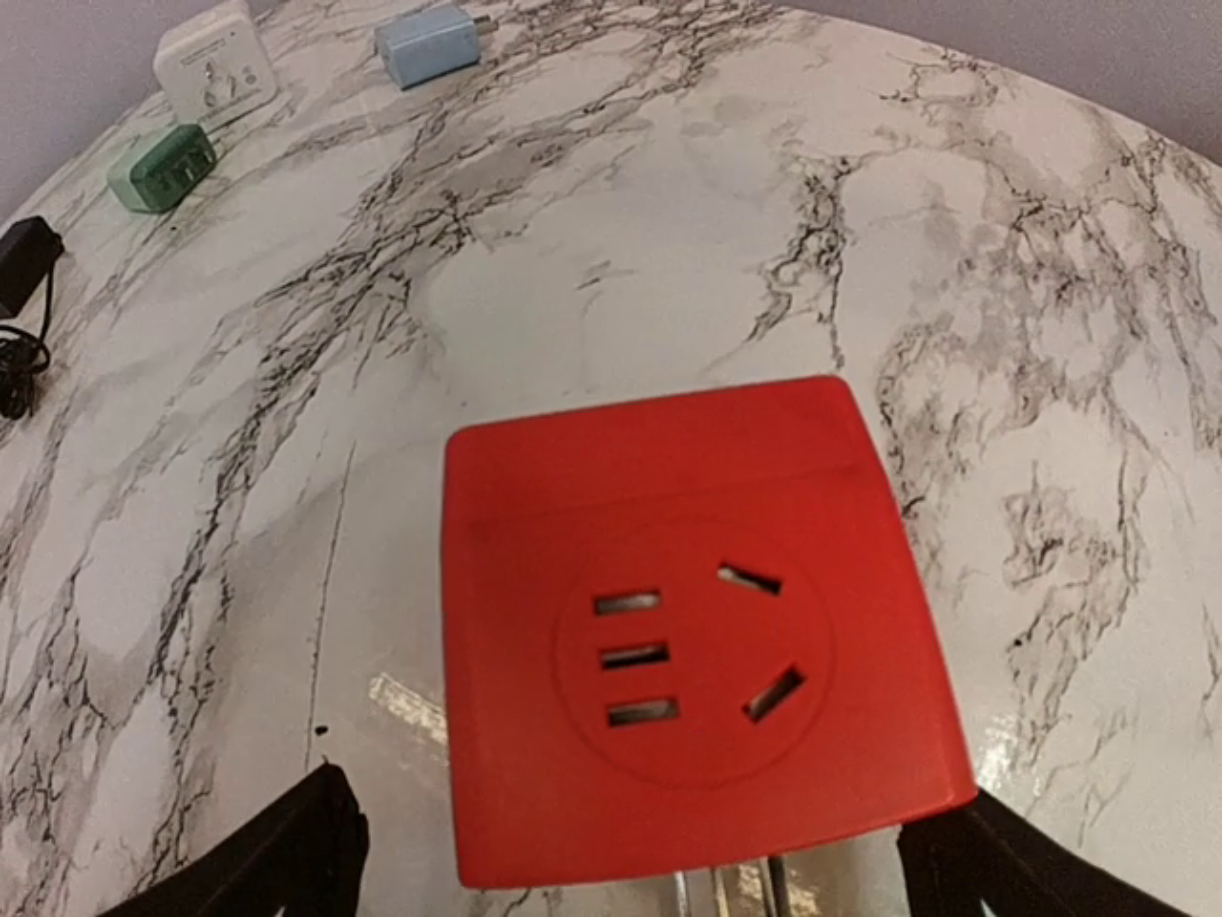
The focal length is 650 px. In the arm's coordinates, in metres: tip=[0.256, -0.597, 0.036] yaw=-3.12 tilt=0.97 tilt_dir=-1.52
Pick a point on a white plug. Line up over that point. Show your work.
White plug: at (214, 71)
Spot straight below the gripper: (629, 807)
Error right in the picture ≈ -0.207 m
Error up in the picture ≈ 0.304 m
Picture right, in the arm's axes = (cos(yaw), sin(yaw)) = (cos(-3.12), sin(-3.12)) = (-1.000, -0.022)
Picture up, in the arm's axes = (-sin(yaw), cos(yaw)) = (0.022, -1.000)
Move = error right · picture right + error up · picture up = -0.207 · (-1.000, -0.022) + 0.304 · (0.022, -1.000) = (0.214, -0.299) m
New position = tip + move = (0.256, -0.597) + (0.214, -0.299) = (0.470, -0.896) m
Distance to move = √(0.214² + (-0.299)²) = 0.368 m
Lined up already (within 0.02 m)? 0.368 ≥ 0.02, so no
